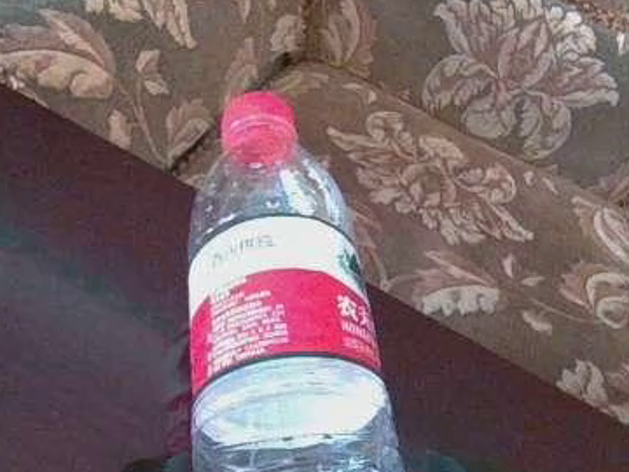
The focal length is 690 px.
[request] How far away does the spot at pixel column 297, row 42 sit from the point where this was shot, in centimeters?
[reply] Roughly 116.3 cm from the viewpoint.
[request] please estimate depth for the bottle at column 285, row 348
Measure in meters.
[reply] Looks like 0.202 m.
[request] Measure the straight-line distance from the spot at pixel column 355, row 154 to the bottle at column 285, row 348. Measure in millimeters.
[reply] approx 846 mm
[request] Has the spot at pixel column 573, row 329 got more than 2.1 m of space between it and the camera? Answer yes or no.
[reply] no
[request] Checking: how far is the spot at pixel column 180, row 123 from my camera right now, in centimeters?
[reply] Close to 86.1 cm.
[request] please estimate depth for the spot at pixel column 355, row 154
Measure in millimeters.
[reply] Approximately 1032 mm.
